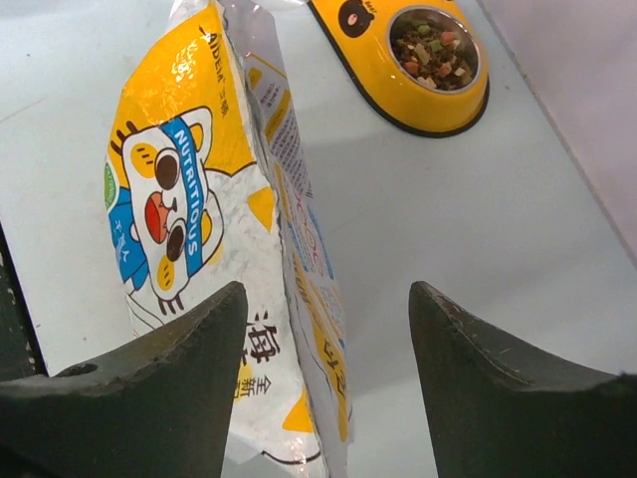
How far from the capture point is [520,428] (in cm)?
6.2

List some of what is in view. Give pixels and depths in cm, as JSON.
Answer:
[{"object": "yellow feeder", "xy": [401, 95], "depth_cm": 54.1}]

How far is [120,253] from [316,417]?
0.191 metres

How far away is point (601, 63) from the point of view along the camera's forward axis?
56.5 centimetres

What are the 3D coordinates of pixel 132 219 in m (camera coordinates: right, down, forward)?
(-0.126, -0.013, 0.292)

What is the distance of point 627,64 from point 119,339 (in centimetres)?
68.2

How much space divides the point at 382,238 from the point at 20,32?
18.34 inches

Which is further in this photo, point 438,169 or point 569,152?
point 569,152

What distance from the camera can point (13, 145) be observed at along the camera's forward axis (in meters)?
0.437

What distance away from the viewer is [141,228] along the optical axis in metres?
0.287

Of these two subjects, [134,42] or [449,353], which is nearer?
[449,353]

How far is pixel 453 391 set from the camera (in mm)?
95

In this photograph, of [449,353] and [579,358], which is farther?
[579,358]

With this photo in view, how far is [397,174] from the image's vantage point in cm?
53.9

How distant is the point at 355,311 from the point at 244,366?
267 millimetres

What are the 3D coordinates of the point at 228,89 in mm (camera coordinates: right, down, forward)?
(-49, -81, 232)

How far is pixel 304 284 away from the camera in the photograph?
0.711 feet

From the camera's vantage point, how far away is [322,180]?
1.676 ft
